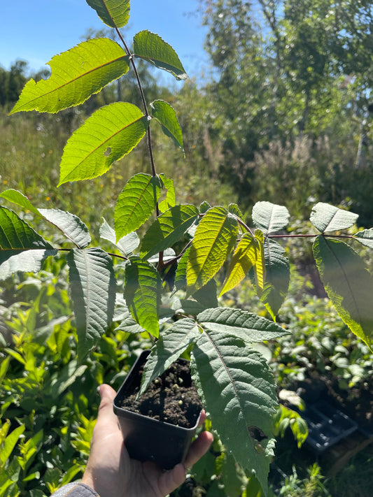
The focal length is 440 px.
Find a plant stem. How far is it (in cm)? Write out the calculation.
Position in the image: (143, 104)
Edge pixels: (115, 27), (157, 216)
Size in the image = √((157 − 115)² + (216 − 27)²) = 194 px
Physical size ≈ 16.3 cm
Depth = focal length × physical size ÷ size in the image = 440 × 16.3 ÷ 194 = 37.0 cm
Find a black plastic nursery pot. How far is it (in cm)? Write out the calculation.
Position in the image: (151, 429)
Edge pixels: (124, 380), (172, 467)
Size in the image = √((172 − 124)² + (467 − 380)²) = 99 px
Physical size ≈ 11.1 cm
Depth = focal length × physical size ÷ size in the image = 440 × 11.1 ÷ 99 = 49.3 cm
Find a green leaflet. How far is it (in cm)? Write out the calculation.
Position in the image: (74, 77)
Edge pixels: (10, 113), (122, 49)
Size in the image = √((122 − 10)² + (113 − 49)²) = 129 px
Physical size ≈ 10.2 cm
Depth = focal length × physical size ÷ size in the image = 440 × 10.2 ÷ 129 = 34.8 cm
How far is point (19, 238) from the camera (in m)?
0.362
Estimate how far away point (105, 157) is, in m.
0.368
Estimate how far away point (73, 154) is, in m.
0.355
